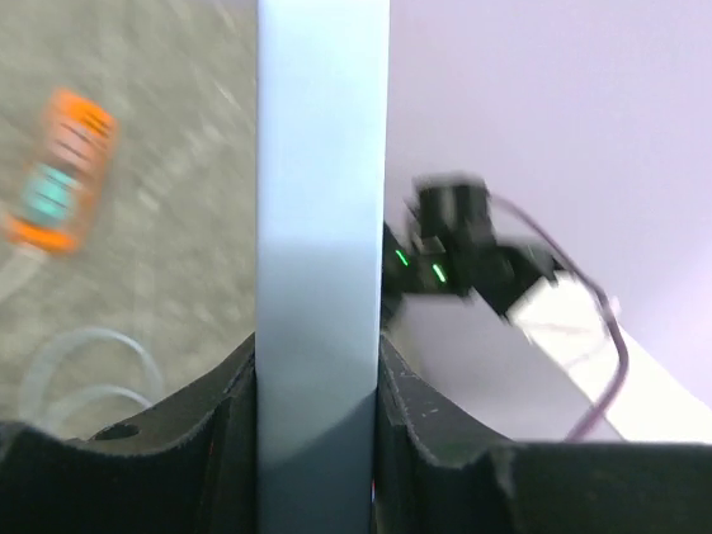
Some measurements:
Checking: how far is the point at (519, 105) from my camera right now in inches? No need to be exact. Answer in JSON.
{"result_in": 25}
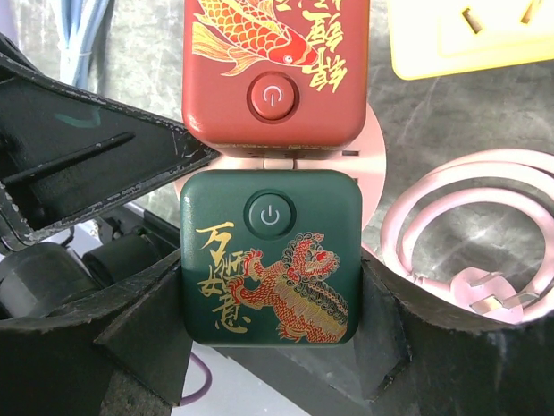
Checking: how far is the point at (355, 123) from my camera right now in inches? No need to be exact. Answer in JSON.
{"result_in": 4}
